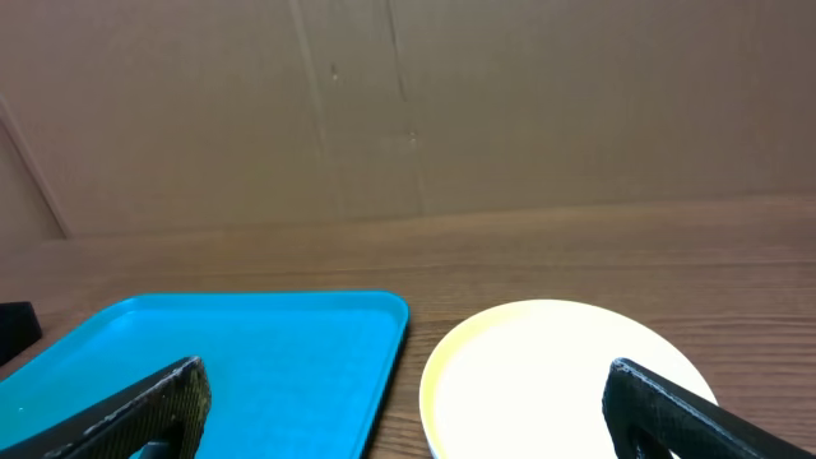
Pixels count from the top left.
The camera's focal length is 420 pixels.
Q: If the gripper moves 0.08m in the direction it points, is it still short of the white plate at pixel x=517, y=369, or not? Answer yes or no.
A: Yes
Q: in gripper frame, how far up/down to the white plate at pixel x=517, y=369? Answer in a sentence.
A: The up/down move of the end effector in its own frame that lines it up with the white plate at pixel x=517, y=369 is 16.5cm down.
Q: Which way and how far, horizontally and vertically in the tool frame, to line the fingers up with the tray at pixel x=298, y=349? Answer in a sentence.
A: The sideways and vertical offset from the gripper's axis to the tray at pixel x=298, y=349 is 10.6cm left and 20.7cm down.
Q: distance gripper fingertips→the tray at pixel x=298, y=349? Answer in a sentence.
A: The Euclidean distance from the gripper fingertips to the tray at pixel x=298, y=349 is 34.0cm.
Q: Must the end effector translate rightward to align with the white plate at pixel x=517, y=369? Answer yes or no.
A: Yes
